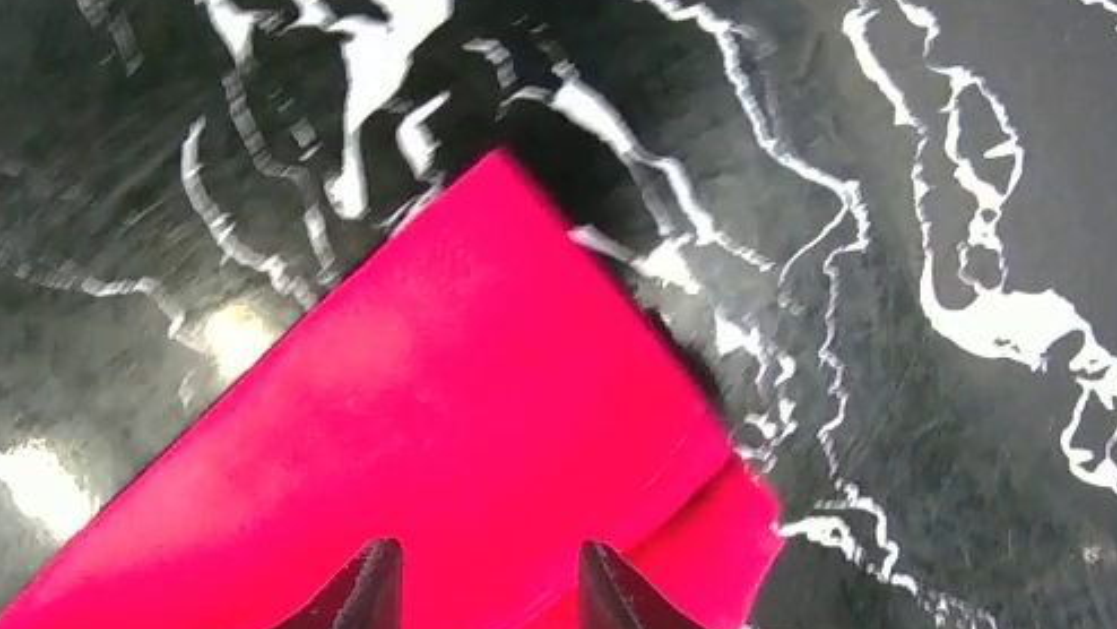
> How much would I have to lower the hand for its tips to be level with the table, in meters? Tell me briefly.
I'd estimate 0.045 m.
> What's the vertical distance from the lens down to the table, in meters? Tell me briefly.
The camera is at 0.171 m.
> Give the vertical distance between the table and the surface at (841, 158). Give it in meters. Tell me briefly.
Its height is 0.000 m.
